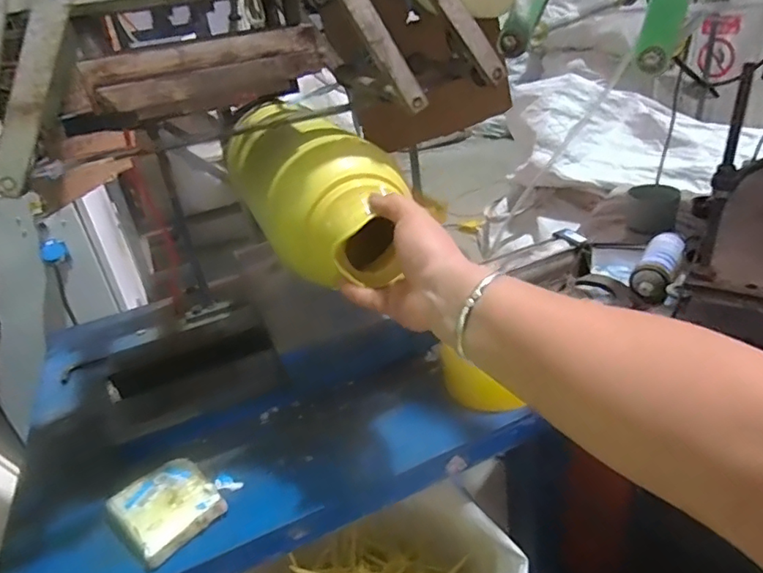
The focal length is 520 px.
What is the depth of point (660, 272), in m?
0.914
